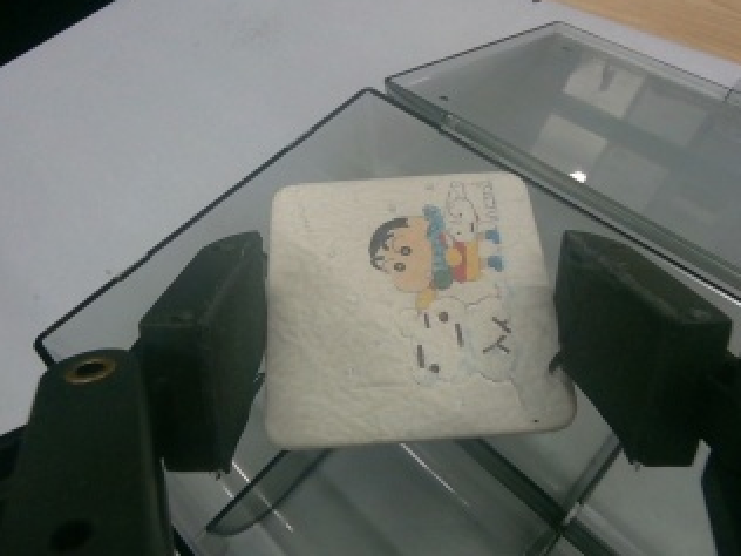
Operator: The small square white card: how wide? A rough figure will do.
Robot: approximately 2 in
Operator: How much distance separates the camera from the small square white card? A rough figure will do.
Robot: approximately 4 in
